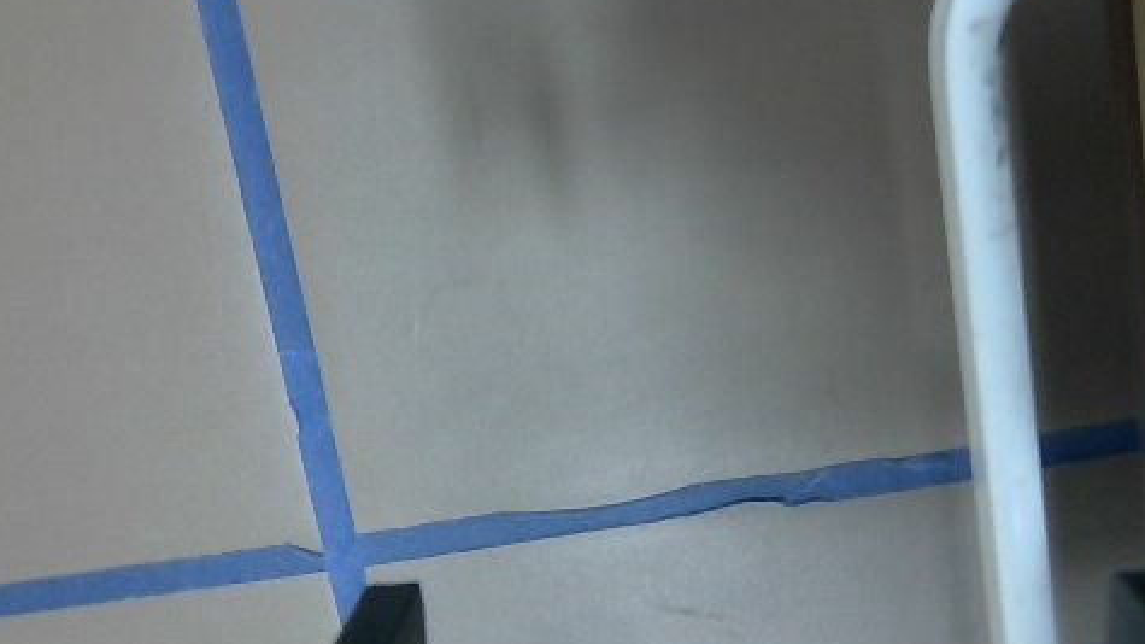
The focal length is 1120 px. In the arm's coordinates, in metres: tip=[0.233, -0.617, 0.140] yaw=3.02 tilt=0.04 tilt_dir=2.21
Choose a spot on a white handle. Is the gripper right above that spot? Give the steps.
White handle: at (979, 346)
Going straight down, the gripper lands at: (708, 339)
Offset right in the image ≈ 0.030 m
Offset up in the image ≈ 0.039 m
Image right, in the arm's axes = (cos(yaw), sin(yaw)) = (cos(3.02), sin(3.02)) = (-0.993, 0.121)
Image up, in the arm's axes = (-sin(yaw), cos(yaw)) = (-0.121, -0.993)
Move = offset right * image right + offset up * image up = 0.030 * (-0.993, 0.121) + 0.039 * (-0.121, -0.993) = (-0.035, -0.035) m
Target = tip + move = (0.233, -0.617) + (-0.035, -0.035) = (0.198, -0.652) m
Distance to move = sqrt((-0.035)^2 + (-0.035)^2) = 0.049 m
Lined up (within 0.02 m)? 0.049 >= 0.02, so no
